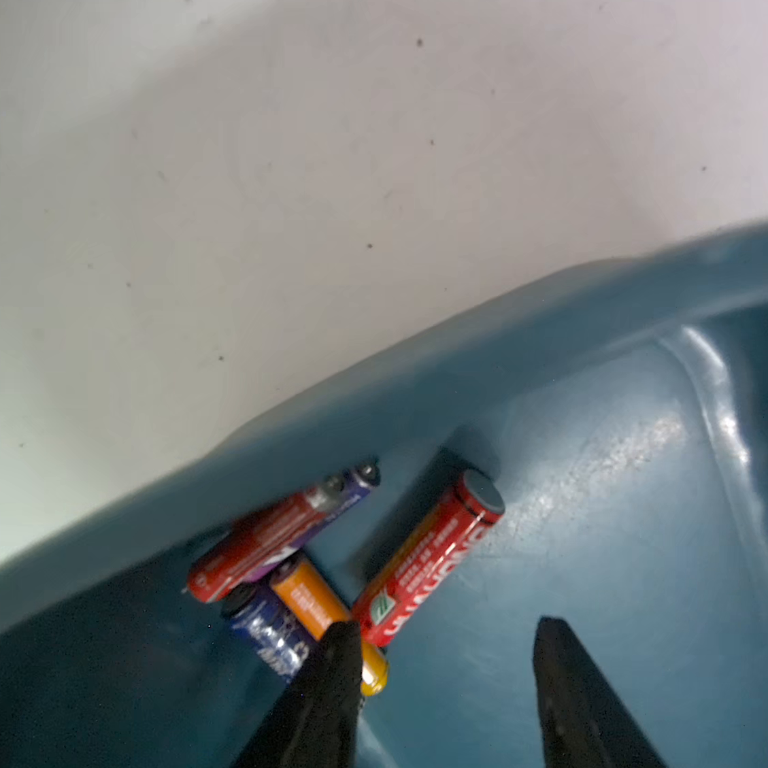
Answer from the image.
The forward offset of the batteries at (426, 559) from the gripper's fingertips along the approach axis is 19 mm.
